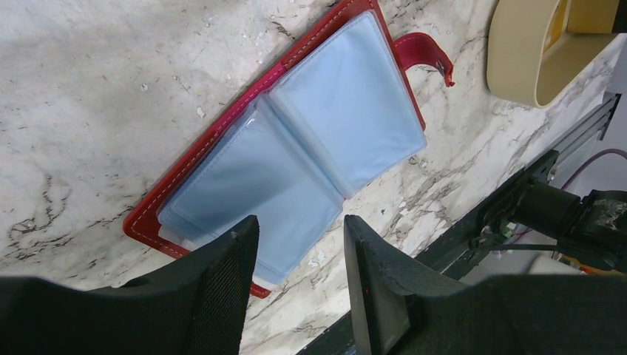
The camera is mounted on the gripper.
(1) Which would the camera see as farther away: the surface at (287, 336) or the surface at (545, 56)?
Solution: The surface at (545, 56)
(2) What's the z-distance of the surface at (448, 211) from the camera? Roughly is fine.
Solution: 33cm
(3) how far away is the surface at (235, 181) from the camera in this shot
Roughly is fine.
Solution: 15cm
(4) I want to know how far the surface at (487, 112) is from the camera. Roughly is fine.
Solution: 30cm
